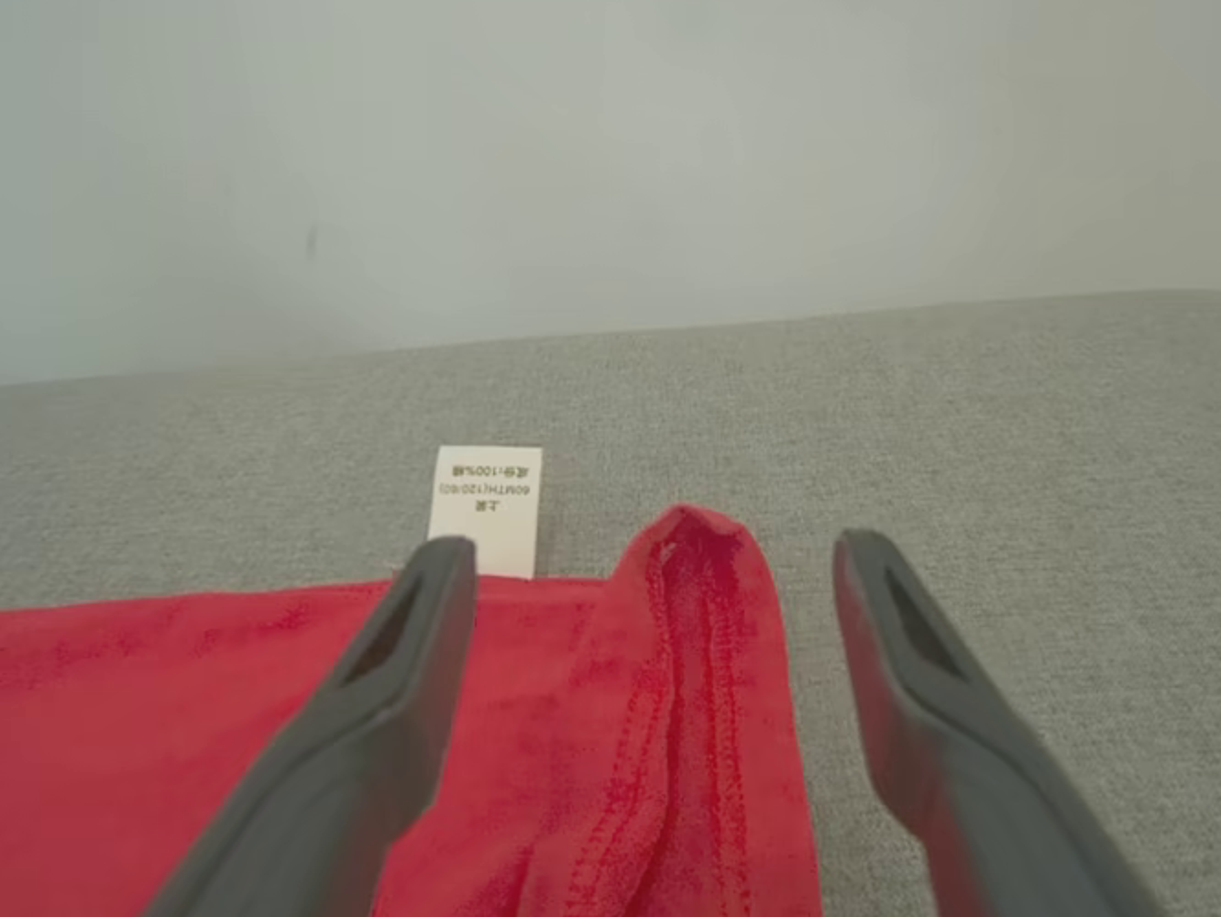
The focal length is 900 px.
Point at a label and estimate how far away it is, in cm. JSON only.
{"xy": [486, 474], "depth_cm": 21.3}
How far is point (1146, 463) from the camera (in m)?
0.254
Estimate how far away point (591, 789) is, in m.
0.151
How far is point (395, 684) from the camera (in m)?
0.086
